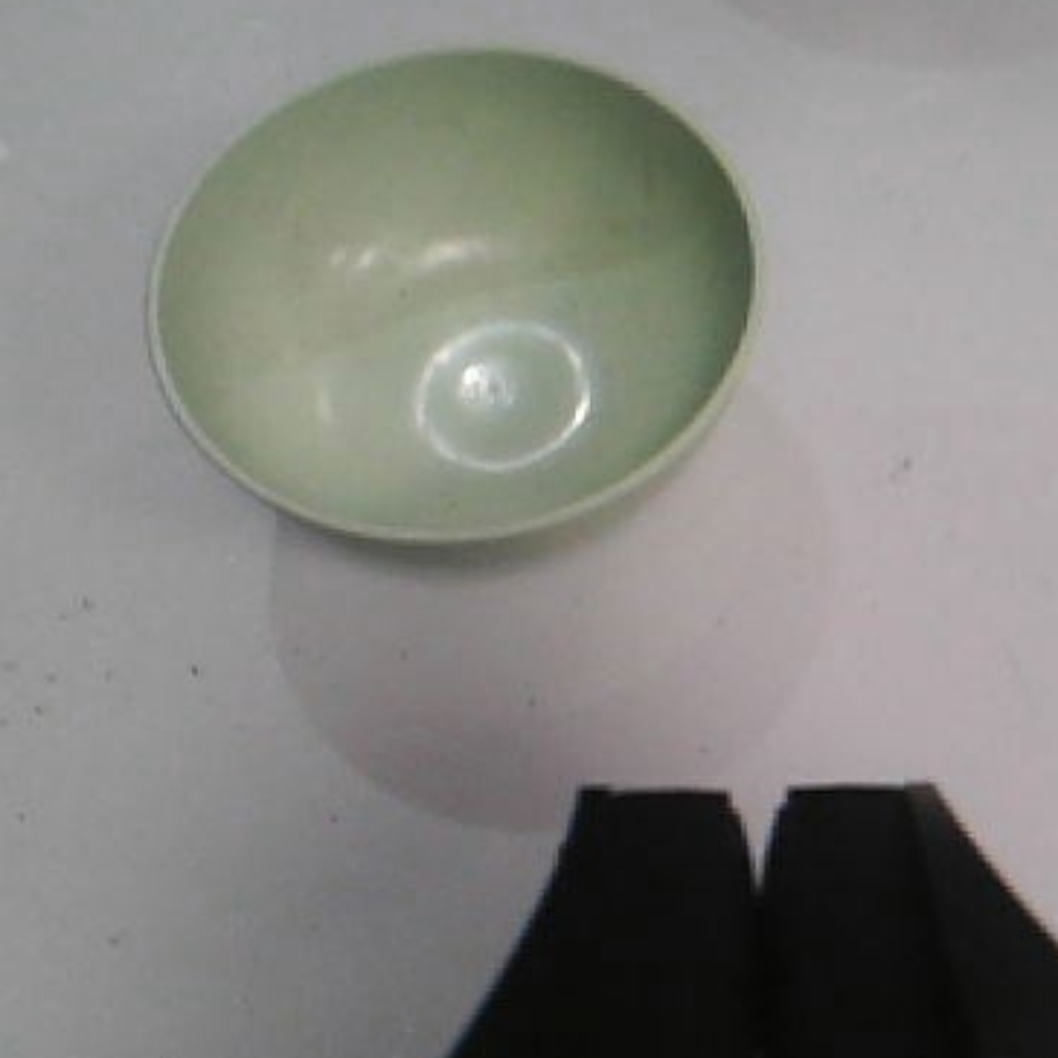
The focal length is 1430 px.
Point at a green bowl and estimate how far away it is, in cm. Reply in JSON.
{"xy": [454, 295], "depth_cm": 38.6}
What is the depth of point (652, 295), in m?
0.371
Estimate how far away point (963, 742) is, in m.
0.329
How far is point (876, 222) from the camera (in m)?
0.395
